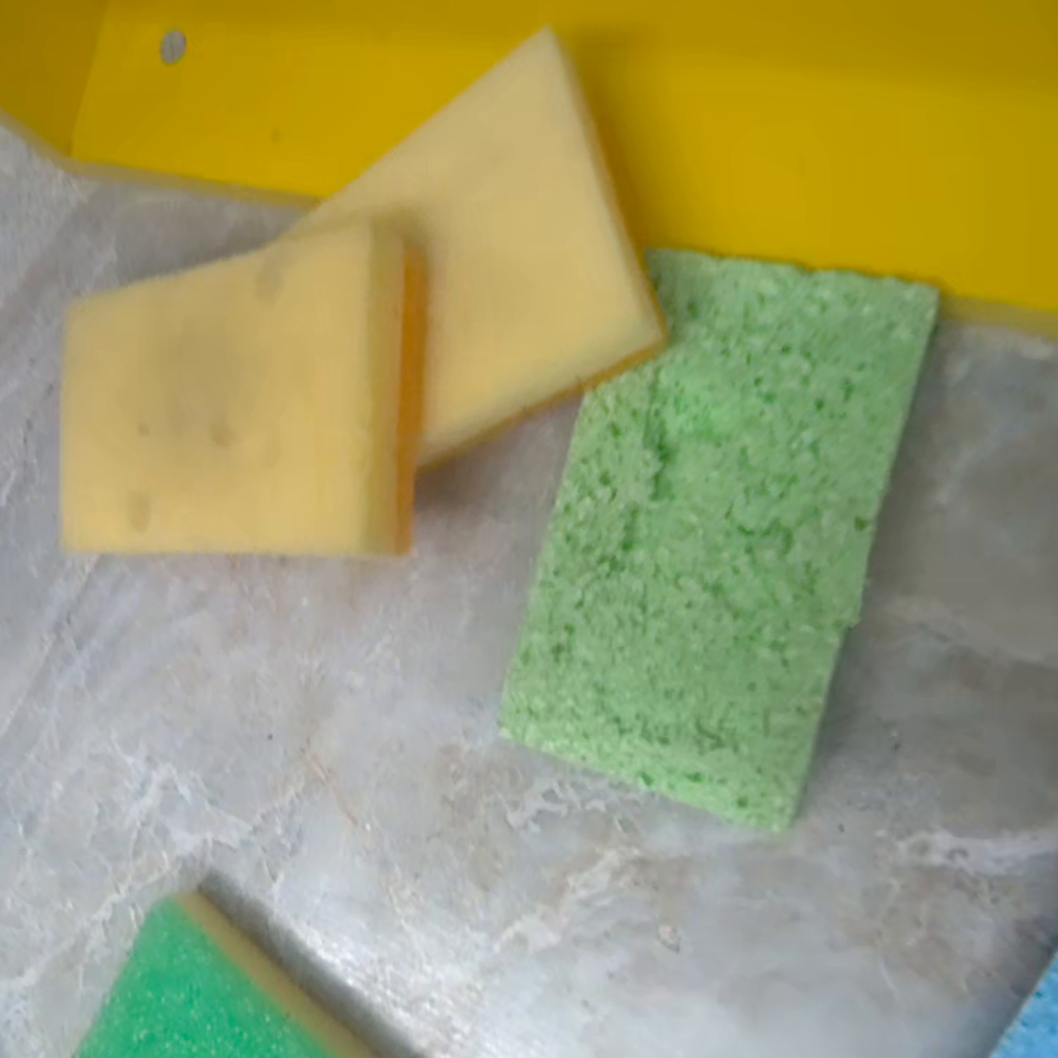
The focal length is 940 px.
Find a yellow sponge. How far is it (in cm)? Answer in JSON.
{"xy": [498, 191], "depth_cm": 21.5}
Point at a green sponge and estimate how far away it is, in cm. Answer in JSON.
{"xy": [731, 457], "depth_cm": 21.0}
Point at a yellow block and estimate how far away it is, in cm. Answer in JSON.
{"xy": [237, 371], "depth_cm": 23.1}
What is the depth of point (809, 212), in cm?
21.5
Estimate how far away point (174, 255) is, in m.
0.299
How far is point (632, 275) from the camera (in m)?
0.200
